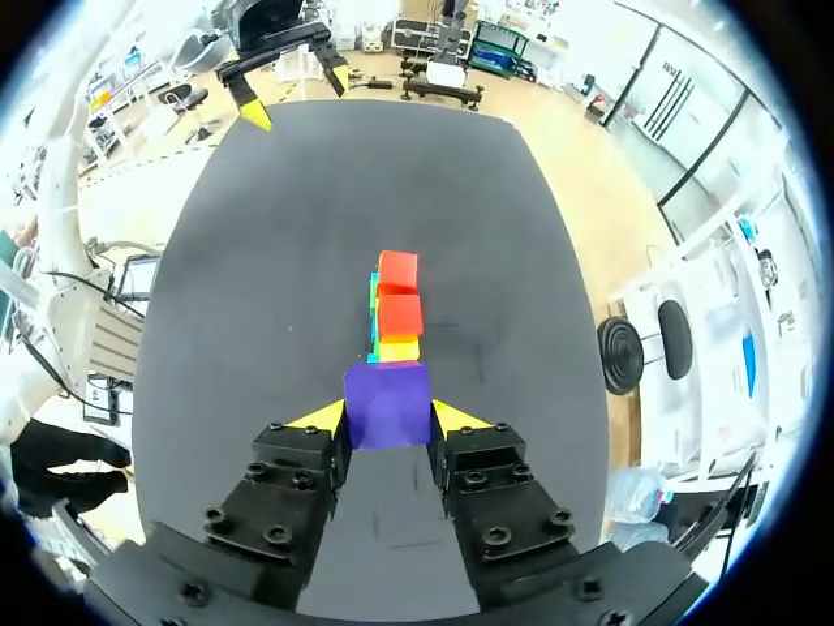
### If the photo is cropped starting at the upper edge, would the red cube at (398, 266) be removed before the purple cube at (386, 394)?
yes

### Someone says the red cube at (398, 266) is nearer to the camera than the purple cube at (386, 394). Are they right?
no

